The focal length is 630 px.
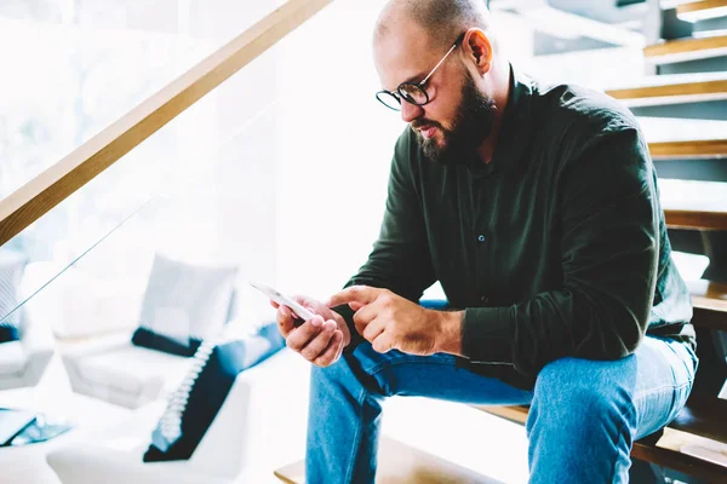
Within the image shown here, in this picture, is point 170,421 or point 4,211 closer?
point 4,211

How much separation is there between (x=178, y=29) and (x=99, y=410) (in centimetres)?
313

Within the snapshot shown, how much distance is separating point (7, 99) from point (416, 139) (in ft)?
12.6

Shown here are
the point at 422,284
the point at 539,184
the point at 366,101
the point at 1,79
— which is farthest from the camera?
the point at 1,79

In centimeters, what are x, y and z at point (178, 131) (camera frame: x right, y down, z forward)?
(-145, -87, 494)

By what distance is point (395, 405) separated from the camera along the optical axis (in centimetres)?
209

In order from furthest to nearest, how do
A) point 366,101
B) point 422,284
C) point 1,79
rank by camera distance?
point 1,79 > point 366,101 > point 422,284

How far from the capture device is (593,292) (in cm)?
100

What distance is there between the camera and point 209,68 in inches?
44.8

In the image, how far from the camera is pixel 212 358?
5.60 feet

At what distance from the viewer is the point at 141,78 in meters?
4.65

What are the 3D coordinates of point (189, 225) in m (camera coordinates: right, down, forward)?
(-1.29, -0.12, 4.65)

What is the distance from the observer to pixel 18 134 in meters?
4.30

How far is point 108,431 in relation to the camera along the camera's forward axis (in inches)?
85.5

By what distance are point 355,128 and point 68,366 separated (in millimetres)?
1789

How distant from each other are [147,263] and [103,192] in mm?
577

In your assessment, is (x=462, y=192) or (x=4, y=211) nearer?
(x=4, y=211)

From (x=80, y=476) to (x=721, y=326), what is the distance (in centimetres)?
172

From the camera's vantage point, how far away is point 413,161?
55.5 inches

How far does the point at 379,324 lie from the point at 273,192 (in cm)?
278

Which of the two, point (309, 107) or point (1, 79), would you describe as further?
point (1, 79)

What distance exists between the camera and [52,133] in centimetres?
447

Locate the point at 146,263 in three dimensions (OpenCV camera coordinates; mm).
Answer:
(-1539, 150, 4441)
